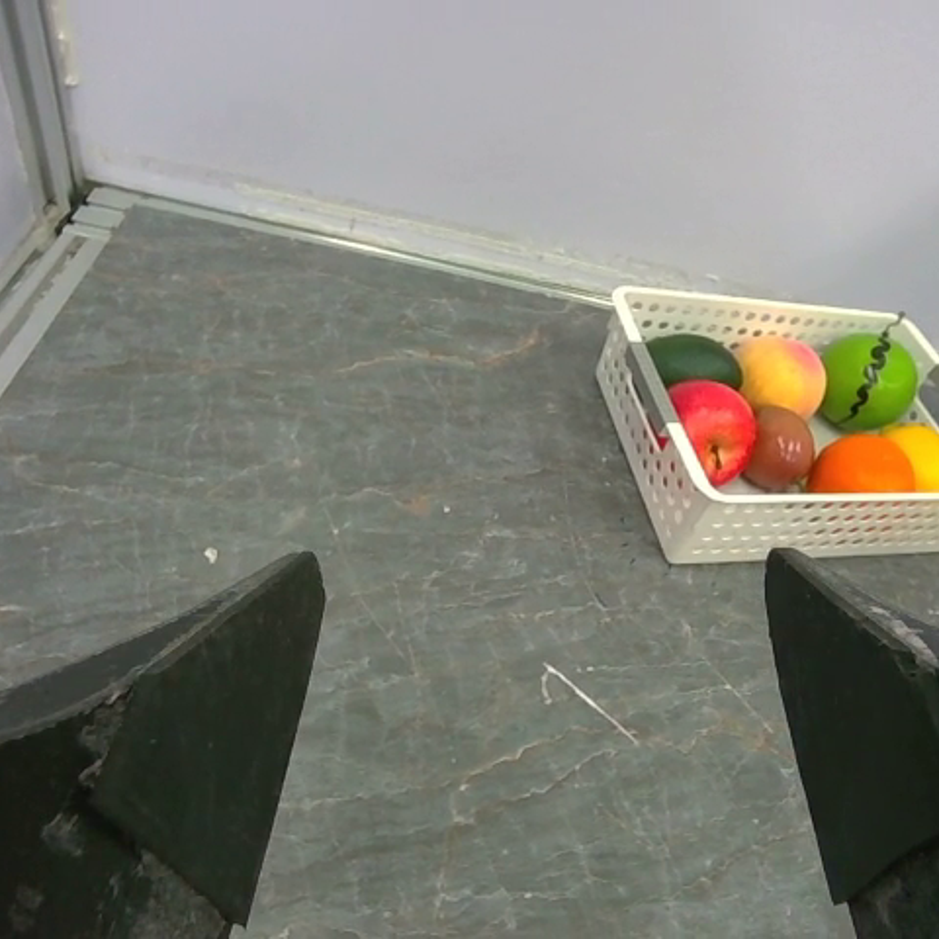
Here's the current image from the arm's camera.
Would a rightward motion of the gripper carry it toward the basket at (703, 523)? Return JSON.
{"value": true}
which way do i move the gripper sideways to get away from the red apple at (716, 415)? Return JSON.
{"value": "left"}
